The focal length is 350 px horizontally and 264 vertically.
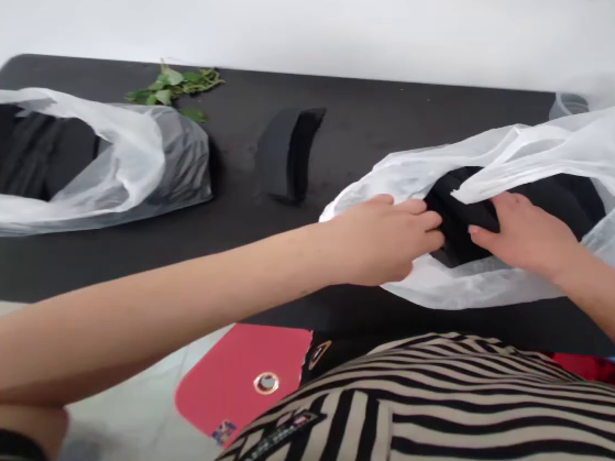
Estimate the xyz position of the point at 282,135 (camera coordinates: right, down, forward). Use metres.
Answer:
(-0.045, -0.215, 0.593)

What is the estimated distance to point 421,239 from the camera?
0.315 meters

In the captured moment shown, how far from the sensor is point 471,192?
35.6 cm

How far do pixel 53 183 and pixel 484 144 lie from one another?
604 mm

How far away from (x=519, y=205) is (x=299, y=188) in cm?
37.3

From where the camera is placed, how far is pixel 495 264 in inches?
15.07

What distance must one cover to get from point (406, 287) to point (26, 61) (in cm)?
92.9

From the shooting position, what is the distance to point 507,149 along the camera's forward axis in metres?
0.358

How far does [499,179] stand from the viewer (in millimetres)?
321

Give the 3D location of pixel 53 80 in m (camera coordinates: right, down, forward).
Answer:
(-0.500, -0.400, 0.747)

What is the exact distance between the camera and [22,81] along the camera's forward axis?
0.762 metres

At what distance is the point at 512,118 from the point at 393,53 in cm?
27.0

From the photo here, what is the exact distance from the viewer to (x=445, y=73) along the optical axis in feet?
1.773

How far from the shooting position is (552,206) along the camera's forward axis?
397 millimetres

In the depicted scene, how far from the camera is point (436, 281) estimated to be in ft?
1.270

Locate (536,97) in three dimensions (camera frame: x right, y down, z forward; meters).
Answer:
(0.428, -0.323, 0.538)

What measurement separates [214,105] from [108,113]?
235 mm

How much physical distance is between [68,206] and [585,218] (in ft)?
2.122
